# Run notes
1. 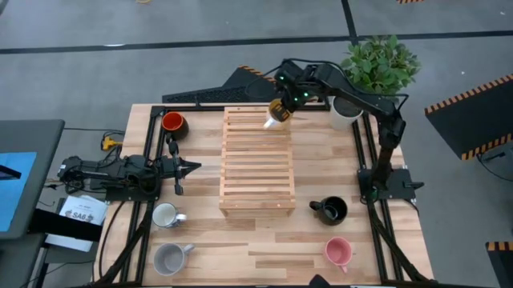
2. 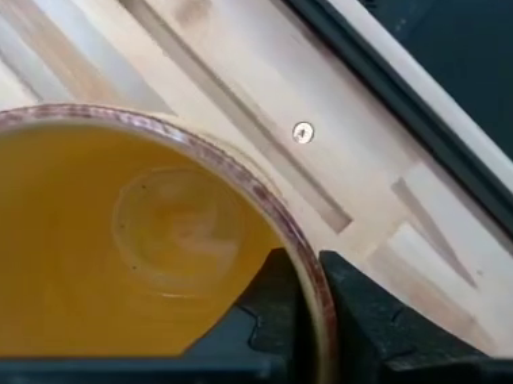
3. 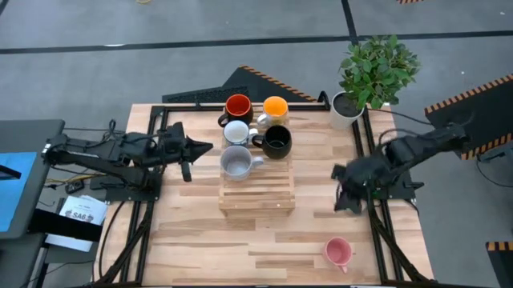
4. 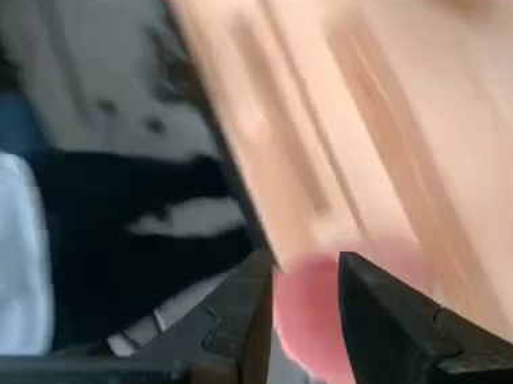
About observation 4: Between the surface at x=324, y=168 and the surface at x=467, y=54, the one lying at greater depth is the surface at x=324, y=168.
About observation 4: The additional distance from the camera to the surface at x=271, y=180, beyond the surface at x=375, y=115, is 7.5 centimeters.
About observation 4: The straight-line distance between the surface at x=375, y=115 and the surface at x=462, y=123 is 6.5 centimeters.
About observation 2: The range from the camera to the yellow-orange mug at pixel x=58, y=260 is 13.4 centimeters.
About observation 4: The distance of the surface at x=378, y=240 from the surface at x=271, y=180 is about 11.9 centimeters.
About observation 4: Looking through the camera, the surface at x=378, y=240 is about 33.9 centimeters away.
